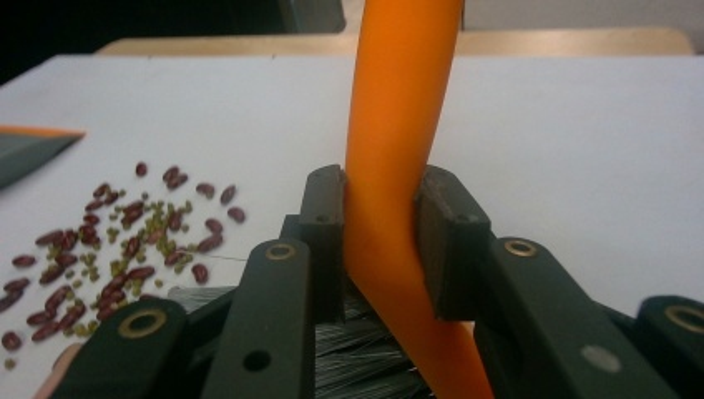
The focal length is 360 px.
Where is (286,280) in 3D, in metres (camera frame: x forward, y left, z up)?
(0.063, 0.011, -0.014)

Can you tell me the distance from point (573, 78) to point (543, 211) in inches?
6.06

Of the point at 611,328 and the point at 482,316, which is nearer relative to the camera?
the point at 611,328

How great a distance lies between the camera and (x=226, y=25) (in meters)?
1.410

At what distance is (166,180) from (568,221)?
0.929ft

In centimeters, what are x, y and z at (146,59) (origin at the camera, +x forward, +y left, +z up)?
(49.2, 28.0, 19.2)

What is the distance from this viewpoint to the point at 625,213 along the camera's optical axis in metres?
0.197

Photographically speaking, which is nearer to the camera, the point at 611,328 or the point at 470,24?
the point at 611,328

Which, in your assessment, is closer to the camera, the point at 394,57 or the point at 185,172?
the point at 394,57

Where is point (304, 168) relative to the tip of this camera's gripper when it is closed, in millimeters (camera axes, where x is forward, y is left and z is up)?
(157, 44, 29)

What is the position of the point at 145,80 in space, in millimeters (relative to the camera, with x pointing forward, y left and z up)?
(441, 253, 146)

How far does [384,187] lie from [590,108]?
9.90 inches

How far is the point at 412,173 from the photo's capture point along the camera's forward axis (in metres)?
0.088

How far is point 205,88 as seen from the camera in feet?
1.299

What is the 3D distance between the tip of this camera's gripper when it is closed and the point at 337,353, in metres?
0.079

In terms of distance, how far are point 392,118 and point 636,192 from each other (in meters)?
0.199

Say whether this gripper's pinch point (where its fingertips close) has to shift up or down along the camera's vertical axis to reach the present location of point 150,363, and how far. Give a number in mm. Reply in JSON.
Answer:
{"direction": "down", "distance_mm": 17}

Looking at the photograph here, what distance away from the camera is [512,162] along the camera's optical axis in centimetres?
23.9

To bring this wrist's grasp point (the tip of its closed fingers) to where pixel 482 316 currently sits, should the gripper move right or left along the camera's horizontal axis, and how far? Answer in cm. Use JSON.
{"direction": "right", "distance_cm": 2.0}

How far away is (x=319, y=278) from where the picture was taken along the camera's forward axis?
0.076 metres

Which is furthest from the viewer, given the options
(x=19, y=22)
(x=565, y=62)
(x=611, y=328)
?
(x=19, y=22)

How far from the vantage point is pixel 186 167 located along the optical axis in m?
0.298

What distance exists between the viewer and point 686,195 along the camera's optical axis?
0.199 meters

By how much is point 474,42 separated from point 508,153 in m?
0.211

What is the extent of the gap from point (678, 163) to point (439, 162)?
140 millimetres

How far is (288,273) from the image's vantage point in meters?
0.065

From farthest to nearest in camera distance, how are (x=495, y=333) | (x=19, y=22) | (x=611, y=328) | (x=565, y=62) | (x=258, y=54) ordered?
(x=19, y=22) → (x=258, y=54) → (x=565, y=62) → (x=495, y=333) → (x=611, y=328)
